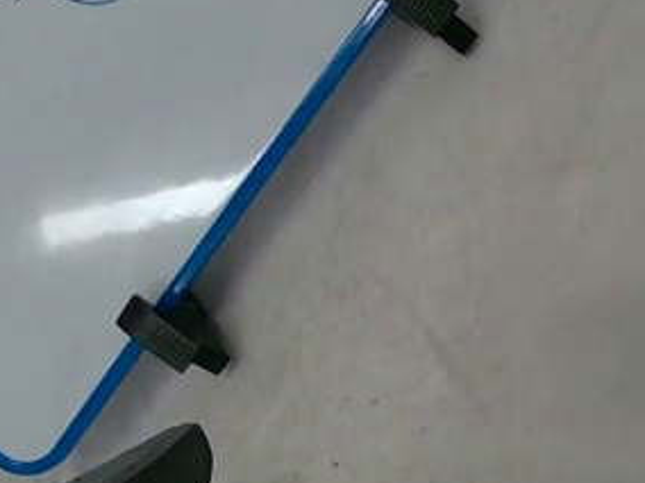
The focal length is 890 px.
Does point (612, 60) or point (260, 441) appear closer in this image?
point (612, 60)

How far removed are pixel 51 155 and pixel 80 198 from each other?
0.018 metres

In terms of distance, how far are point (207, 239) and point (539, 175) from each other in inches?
4.91

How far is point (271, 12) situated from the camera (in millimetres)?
320

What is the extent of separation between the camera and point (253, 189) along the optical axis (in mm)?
331

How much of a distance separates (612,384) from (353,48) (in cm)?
15.1

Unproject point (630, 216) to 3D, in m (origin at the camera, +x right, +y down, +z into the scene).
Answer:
(0.087, -0.008, 0.244)

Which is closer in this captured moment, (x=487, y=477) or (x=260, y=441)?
(x=487, y=477)

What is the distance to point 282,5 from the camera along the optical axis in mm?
319

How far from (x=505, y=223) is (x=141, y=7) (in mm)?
151

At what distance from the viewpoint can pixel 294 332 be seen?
1.059ft

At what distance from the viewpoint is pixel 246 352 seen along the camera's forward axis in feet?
1.105

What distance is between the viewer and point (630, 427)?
0.726 feet

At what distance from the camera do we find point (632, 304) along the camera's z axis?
9.20 inches

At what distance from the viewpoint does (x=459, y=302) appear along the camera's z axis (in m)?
0.275

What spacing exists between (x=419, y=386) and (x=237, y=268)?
0.354ft

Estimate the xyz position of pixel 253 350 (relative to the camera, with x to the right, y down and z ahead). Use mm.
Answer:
(-25, 41, 334)

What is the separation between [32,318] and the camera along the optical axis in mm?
353

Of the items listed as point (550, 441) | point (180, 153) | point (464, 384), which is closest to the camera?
point (550, 441)

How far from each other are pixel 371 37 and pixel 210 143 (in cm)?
6.8

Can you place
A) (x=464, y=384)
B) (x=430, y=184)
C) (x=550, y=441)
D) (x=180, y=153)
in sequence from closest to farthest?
1. (x=550, y=441)
2. (x=464, y=384)
3. (x=430, y=184)
4. (x=180, y=153)

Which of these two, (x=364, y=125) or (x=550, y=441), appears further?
(x=364, y=125)

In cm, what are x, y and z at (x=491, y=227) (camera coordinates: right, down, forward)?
(5.3, -0.4, 27.7)
